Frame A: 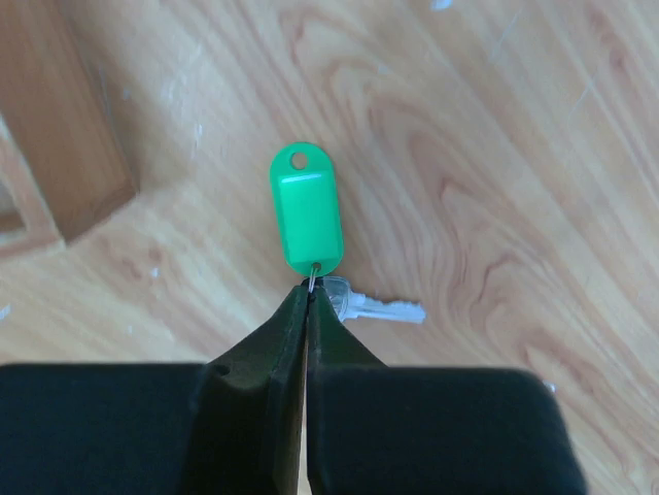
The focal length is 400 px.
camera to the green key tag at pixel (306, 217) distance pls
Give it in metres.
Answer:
Looks like 0.140 m.
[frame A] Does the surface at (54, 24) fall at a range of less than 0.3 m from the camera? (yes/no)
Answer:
yes
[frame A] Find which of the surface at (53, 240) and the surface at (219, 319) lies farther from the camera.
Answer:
Farther: the surface at (219, 319)
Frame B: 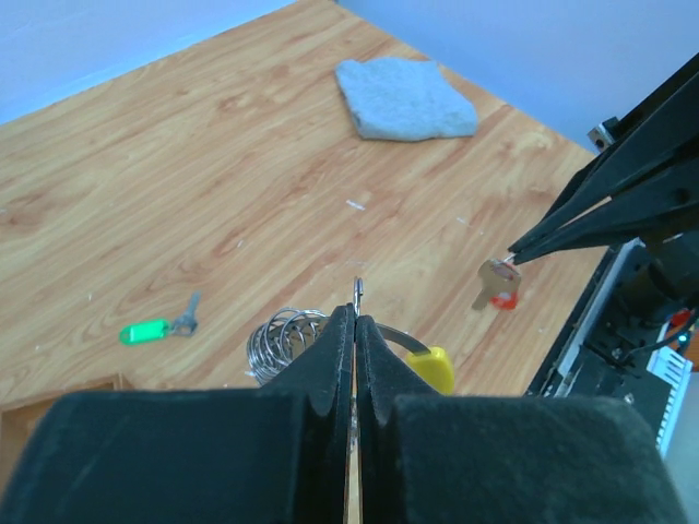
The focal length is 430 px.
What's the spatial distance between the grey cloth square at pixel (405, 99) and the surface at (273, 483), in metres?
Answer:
My estimate is 0.696 m.
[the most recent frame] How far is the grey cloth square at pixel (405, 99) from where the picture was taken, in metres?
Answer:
That's 0.666 m.
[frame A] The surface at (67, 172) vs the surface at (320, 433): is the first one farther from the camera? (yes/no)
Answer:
yes
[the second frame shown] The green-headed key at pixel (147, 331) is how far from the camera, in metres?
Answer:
Maybe 0.427 m.
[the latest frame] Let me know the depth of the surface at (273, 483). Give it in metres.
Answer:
Roughly 0.032 m from the viewpoint.
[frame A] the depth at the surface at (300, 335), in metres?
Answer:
It's 0.097 m away.
